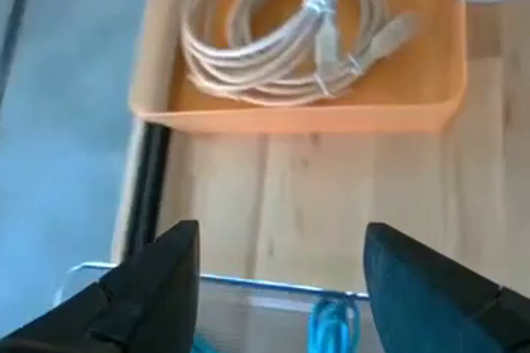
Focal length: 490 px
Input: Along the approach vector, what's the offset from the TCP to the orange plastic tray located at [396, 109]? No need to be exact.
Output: About 0.23 m.
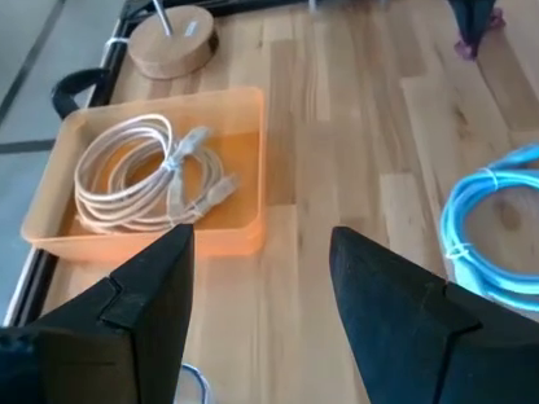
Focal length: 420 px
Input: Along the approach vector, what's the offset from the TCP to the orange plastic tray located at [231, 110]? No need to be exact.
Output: About 0.42 m.
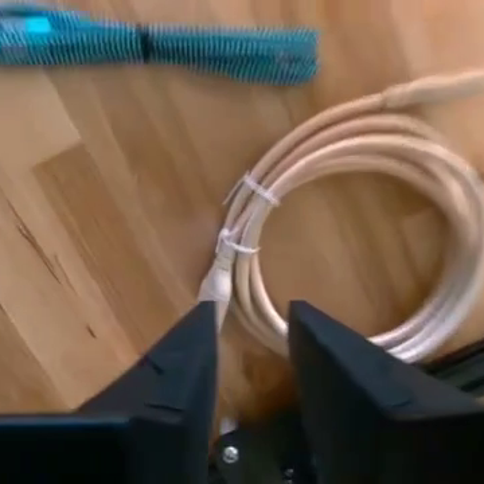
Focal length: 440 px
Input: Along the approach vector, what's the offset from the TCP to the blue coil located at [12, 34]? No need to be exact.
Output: About 0.13 m.
